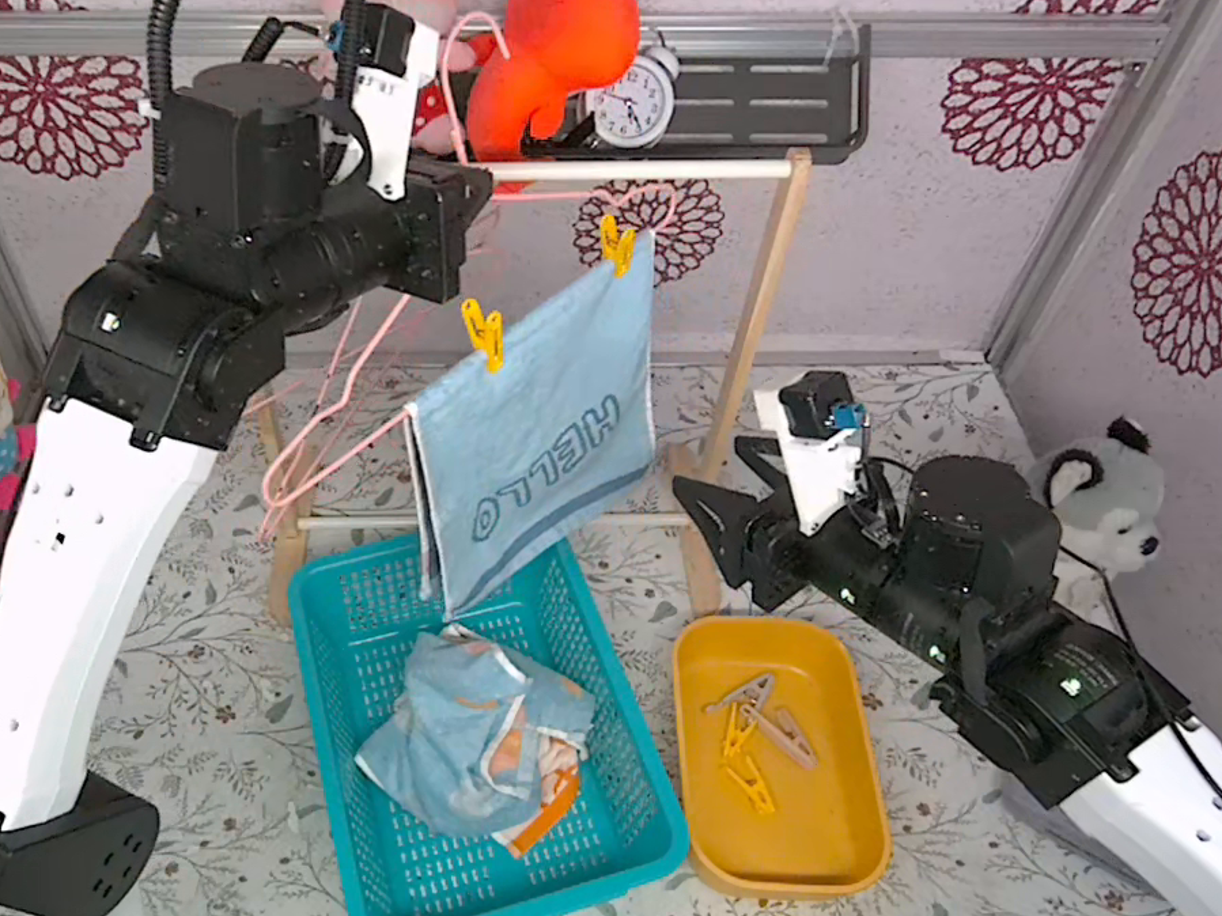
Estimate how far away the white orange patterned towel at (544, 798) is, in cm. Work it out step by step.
Opposite edges: (521, 856), (568, 739)
Real size ≈ 10.7 cm
Apparent size = √((568 - 521)² + (856 - 739)²) = 126 px
Focal length ≈ 1010 px
Distance = focal length × real size / apparent size = 1010 × 10.7 / 126 = 85.8 cm
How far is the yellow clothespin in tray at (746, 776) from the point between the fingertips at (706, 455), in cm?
36.2
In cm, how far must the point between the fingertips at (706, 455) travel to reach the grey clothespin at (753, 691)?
36.0
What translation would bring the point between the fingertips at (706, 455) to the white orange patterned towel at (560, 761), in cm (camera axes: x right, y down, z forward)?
-8.1, 26.9, 20.8
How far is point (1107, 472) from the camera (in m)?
0.86
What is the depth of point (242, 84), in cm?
44.5
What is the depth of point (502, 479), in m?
0.79
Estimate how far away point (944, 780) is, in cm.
90.7
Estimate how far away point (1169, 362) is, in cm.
99.5
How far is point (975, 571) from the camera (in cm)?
50.4
